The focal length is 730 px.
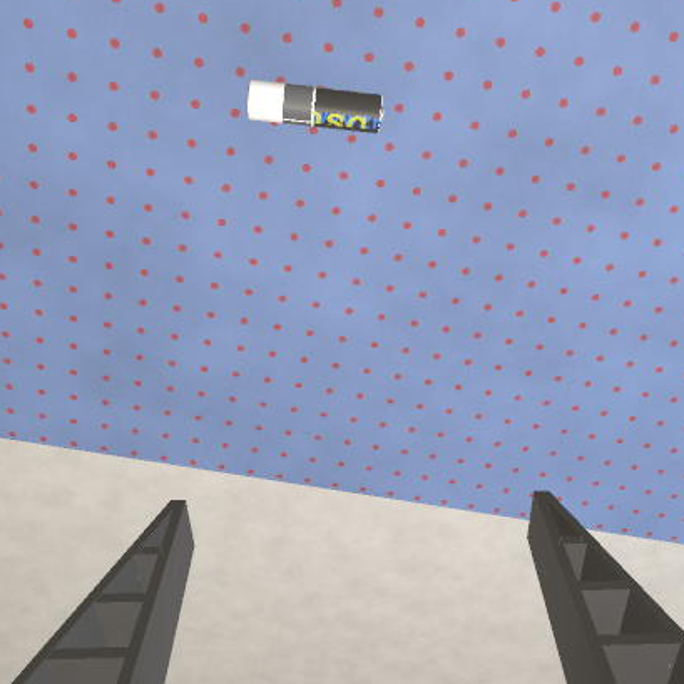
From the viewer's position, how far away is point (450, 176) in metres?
0.303

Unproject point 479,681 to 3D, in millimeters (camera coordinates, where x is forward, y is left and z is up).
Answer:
(1830, -354, -877)

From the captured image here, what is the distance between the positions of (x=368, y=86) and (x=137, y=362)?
0.555ft

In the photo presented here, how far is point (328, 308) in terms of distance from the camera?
0.337 m

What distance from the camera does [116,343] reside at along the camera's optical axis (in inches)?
13.74

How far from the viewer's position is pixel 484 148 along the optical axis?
0.296 meters

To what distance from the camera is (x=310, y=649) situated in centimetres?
176.2

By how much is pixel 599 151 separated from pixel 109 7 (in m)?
0.195

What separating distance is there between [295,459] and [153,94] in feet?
0.634

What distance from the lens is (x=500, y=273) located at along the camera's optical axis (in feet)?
1.071

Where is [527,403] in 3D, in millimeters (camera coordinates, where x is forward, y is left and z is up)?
(365, -94, -31)

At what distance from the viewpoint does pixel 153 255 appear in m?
0.324

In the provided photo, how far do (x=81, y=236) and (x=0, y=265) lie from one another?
0.041 m

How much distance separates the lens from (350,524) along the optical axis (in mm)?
1524
